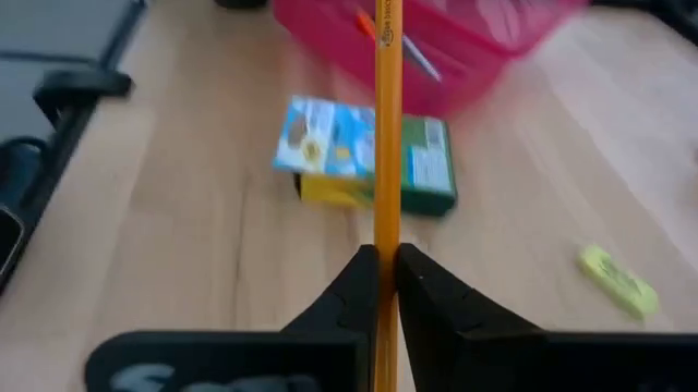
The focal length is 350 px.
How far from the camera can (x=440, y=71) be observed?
0.34 m

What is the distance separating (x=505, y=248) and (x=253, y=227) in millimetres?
164

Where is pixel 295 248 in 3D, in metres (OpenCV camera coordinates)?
(-0.033, 0.031, 0.211)

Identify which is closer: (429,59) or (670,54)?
(429,59)

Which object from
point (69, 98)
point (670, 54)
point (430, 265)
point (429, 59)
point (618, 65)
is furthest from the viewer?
point (670, 54)

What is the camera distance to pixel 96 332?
16.7 centimetres

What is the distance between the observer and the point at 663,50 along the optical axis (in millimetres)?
485

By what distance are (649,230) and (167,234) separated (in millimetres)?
337

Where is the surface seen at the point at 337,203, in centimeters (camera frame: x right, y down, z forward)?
(-0.8, 0.4, 23.4)

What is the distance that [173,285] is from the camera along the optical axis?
186 millimetres

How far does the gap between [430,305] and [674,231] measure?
305 millimetres

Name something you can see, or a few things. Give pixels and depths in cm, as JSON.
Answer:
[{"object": "pink case", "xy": [436, 38], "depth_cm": 37.8}, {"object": "orange pencil", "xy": [387, 131], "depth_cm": 8.9}]

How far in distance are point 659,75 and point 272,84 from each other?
47.2 cm

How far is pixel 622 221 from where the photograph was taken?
26.5cm

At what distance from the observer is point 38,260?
0.604ft

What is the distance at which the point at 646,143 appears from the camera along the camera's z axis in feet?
1.11

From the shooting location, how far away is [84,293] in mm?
177
